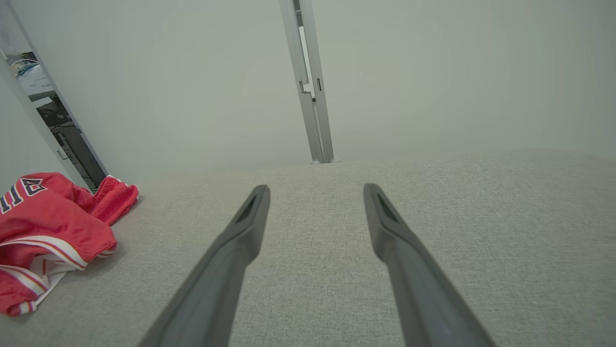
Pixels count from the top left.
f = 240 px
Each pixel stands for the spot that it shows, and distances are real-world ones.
distance from the spot at (315,31) to the spot at (402,99): 0.306 meters.
spatial distance the spot at (532,273) to the spot at (198,93): 0.892 meters.
the spot at (305,264) range from camera: 0.262 meters.
sensor-to-spot at (402,99) distance: 0.674 meters.
the spot at (315,31) z-depth: 0.635 meters.
distance camera to the spot at (532,273): 0.209 meters.
the spot at (198,93) rearward offset from the spot at (323,333): 0.588 meters.
camera depth of the spot at (60,53): 0.812 meters.
